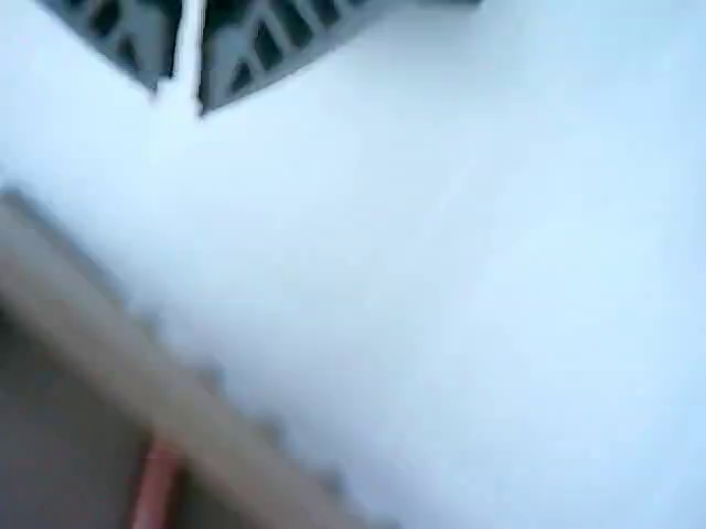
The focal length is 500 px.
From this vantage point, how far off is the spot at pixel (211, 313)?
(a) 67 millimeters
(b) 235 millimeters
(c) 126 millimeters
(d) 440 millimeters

(b) 235 millimeters

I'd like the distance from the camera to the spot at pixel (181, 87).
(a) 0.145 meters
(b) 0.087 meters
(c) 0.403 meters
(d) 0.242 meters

(d) 0.242 meters

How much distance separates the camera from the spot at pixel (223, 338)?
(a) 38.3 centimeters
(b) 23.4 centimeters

(b) 23.4 centimeters

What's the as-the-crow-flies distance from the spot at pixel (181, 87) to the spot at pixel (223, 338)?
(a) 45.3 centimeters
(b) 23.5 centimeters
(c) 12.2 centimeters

(c) 12.2 centimeters

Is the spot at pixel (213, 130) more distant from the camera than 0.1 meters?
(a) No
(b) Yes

(b) Yes

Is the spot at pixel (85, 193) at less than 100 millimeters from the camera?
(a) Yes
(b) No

(b) No

